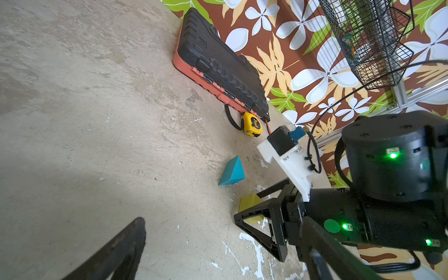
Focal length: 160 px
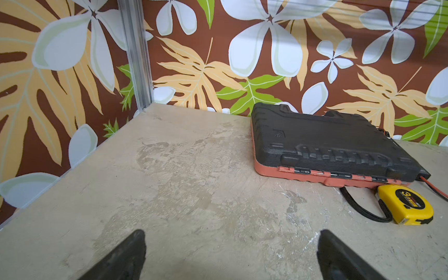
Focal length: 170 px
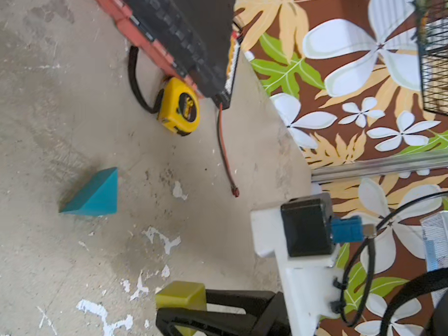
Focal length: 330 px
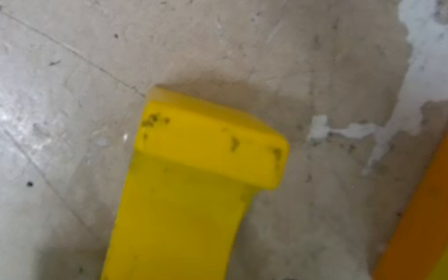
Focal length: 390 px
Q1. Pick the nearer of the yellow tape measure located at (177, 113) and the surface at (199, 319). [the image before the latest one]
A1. The surface at (199, 319) is the nearer one.

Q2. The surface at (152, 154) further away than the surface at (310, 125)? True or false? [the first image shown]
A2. False

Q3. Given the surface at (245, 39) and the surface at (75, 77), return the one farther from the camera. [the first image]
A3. It's the surface at (245, 39).

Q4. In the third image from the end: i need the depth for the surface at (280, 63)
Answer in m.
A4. Around 0.440 m.

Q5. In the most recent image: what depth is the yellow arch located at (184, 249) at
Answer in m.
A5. Roughly 0.088 m.

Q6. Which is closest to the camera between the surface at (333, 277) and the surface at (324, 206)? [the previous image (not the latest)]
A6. The surface at (324, 206).

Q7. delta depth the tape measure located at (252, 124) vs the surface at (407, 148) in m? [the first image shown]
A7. Estimated 0.275 m.

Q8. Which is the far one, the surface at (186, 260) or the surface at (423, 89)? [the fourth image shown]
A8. The surface at (423, 89) is farther.

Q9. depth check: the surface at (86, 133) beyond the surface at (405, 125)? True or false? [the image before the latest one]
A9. False

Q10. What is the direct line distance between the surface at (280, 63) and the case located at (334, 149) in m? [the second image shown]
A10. 0.259 m or so.

